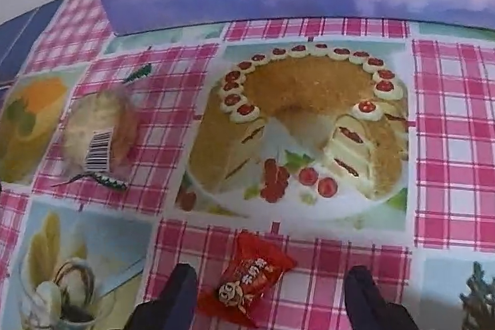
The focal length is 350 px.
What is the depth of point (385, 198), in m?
0.152
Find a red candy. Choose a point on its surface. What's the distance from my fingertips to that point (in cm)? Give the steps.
Where the fingertips would meet: at (270, 275), depth ≈ 12.9 cm
Red candy: at (247, 279), depth ≈ 13.9 cm
Ahead = object depth − fingertip depth = 13.9 − 12.9 = 1.0 cm
Right of the fingertips ≈ -0.9 cm
Down from the fingertips ≈ 0.5 cm
Total distance = √(ahead² + right² + down²) = √(1.0² + (-0.9)² + 0.5²) = 1.4 cm
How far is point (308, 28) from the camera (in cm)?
21.1
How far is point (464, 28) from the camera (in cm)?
18.0
